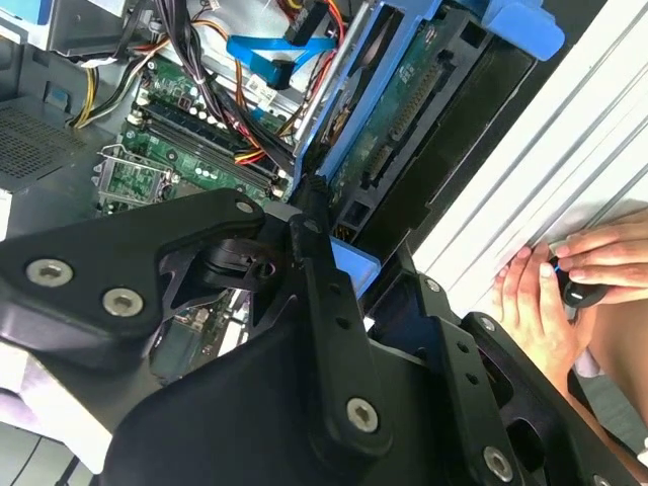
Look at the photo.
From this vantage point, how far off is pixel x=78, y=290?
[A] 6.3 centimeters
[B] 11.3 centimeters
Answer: [A]
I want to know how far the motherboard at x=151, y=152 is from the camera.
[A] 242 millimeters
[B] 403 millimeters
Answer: [B]
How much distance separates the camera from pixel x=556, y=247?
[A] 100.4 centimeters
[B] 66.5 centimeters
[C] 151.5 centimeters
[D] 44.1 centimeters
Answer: [D]
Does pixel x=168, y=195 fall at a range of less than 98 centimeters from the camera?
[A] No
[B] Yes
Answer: [B]
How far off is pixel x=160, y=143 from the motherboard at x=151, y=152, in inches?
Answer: 0.6 inches.
